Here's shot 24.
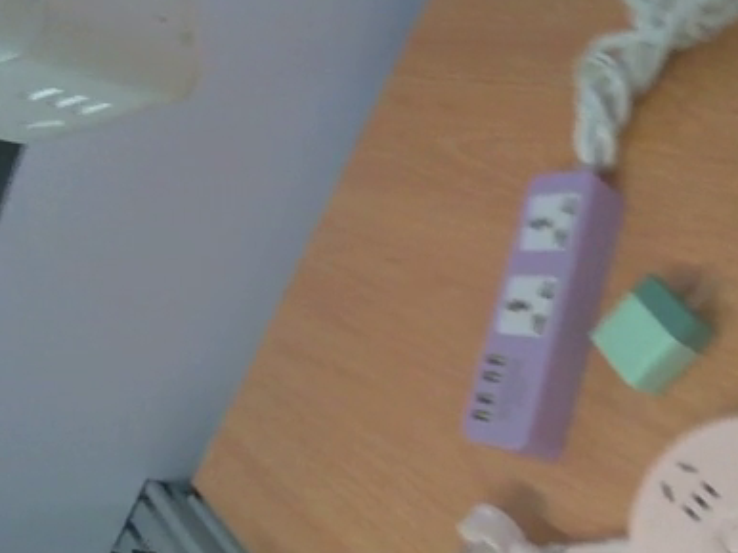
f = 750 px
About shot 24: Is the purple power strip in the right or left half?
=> right
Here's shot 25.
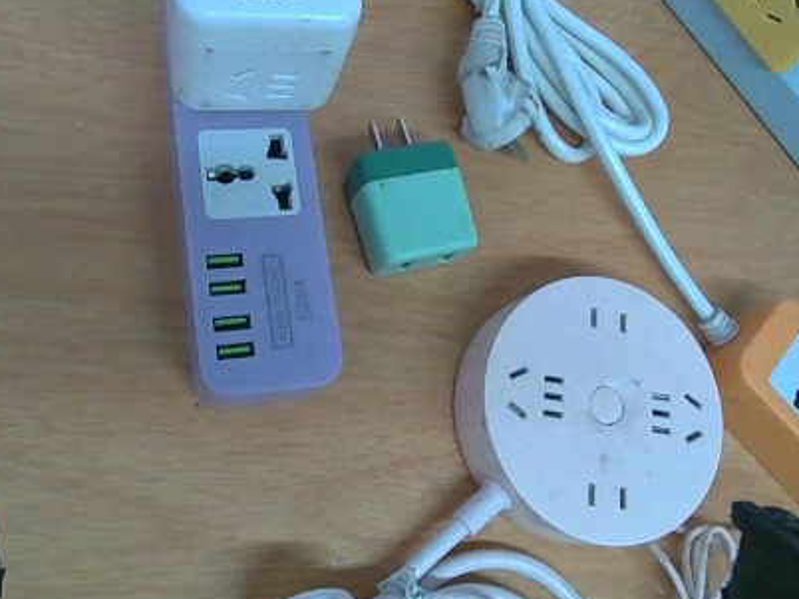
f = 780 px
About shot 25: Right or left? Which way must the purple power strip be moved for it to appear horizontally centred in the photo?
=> right
